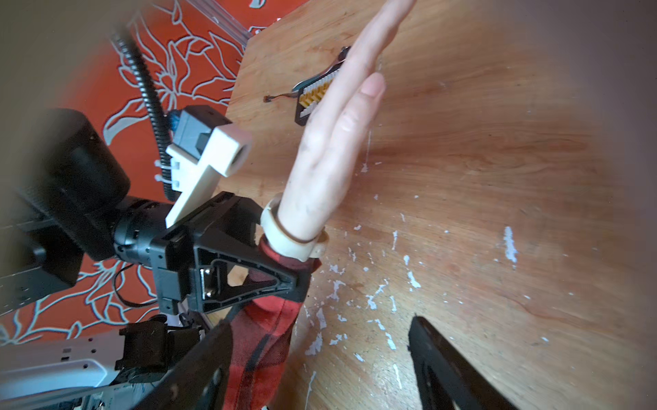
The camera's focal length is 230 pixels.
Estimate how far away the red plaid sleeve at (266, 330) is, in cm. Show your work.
Physical size ≈ 6.0 cm
Endpoints: (227, 317), (290, 339)
Size in the image = sqrt((290 - 227)^2 + (339 - 317)^2) = 67 px
Distance = focal length * physical size / size in the image = 230 * 6.0 / 67 = 20.6 cm
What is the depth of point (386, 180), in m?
0.292
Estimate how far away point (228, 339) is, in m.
0.093
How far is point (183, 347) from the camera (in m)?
0.442
